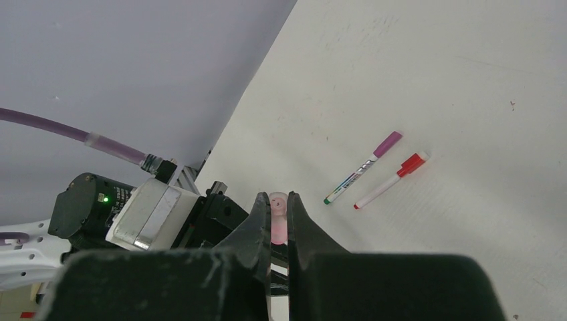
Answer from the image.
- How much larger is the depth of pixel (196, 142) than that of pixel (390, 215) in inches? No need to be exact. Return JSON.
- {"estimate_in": 16}
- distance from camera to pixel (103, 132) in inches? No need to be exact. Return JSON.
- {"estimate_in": 25}
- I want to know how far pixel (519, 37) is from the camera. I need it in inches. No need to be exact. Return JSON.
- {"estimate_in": 12}
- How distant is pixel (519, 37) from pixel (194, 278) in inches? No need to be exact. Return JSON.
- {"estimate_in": 16}
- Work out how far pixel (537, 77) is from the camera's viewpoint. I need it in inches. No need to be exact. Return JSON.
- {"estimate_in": 11}
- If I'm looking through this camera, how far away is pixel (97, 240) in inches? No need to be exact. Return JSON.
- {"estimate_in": 9}
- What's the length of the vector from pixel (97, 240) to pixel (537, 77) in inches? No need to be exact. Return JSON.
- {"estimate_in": 17}
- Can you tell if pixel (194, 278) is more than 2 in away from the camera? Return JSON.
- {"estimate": false}
